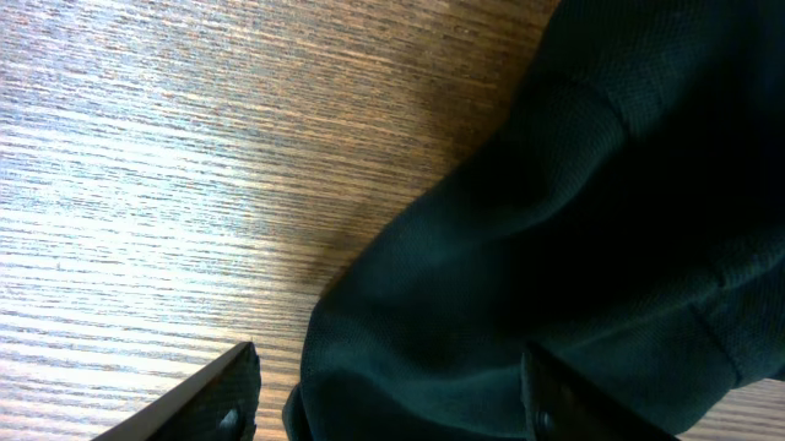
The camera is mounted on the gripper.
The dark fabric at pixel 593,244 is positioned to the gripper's right.
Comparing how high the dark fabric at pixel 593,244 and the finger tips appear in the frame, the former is higher.
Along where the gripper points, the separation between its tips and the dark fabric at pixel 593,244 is 17 millimetres.
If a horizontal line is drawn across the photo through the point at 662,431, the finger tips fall above it.
